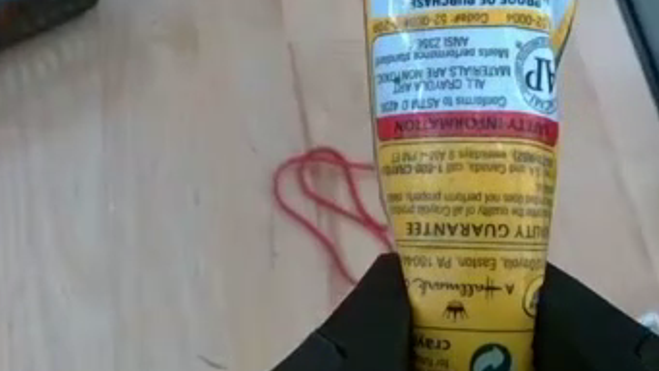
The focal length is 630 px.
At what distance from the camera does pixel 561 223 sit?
0.336 meters

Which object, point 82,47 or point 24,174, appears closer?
point 24,174

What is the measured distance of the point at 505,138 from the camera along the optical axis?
0.087 meters

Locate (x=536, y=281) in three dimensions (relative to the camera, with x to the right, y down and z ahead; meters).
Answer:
(0.030, 0.014, 0.087)

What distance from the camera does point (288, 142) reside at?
1.048 feet

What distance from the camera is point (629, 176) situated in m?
0.357

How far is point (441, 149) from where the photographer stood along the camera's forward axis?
8.9 cm

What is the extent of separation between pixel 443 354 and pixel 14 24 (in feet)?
0.872

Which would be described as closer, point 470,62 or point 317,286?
point 470,62

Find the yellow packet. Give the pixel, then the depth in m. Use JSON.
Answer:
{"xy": [466, 103], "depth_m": 0.088}

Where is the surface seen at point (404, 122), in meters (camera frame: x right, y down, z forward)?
(0.011, -0.009, 0.092)

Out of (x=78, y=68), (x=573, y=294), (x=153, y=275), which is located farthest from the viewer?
(x=78, y=68)

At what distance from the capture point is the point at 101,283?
0.278 m

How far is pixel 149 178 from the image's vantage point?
0.298 m

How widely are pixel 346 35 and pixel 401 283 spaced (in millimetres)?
276

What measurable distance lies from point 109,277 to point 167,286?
0.024 metres

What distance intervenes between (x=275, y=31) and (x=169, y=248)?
0.423ft

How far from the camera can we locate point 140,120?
1.007 feet
